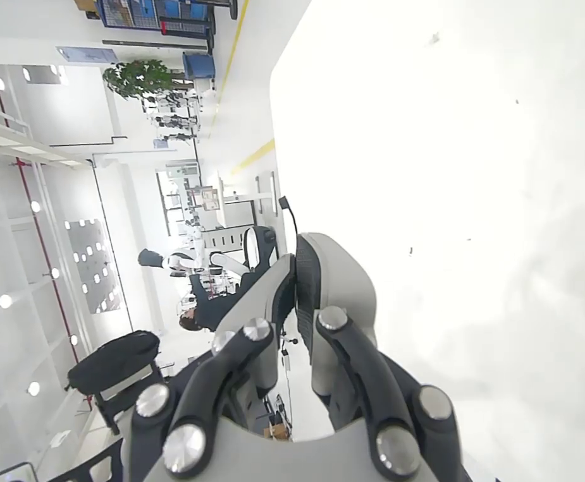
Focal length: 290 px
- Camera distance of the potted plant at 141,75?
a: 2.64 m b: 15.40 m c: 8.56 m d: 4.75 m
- d
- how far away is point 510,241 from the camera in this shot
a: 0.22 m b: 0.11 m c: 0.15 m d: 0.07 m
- a
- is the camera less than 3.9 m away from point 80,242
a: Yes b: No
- b
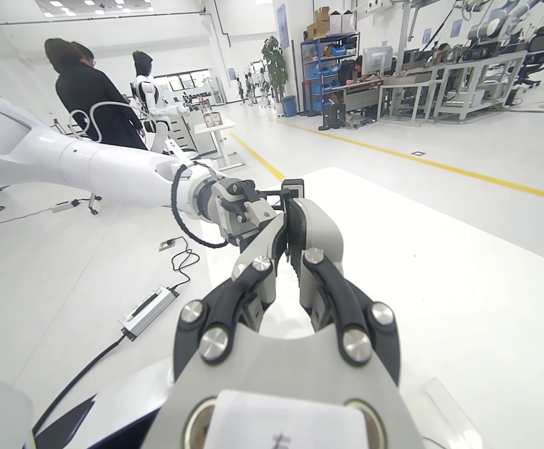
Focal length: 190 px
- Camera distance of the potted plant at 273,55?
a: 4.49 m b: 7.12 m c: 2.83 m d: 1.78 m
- a
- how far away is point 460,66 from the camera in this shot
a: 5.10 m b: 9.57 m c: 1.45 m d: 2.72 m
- d
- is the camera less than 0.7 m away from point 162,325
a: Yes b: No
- b
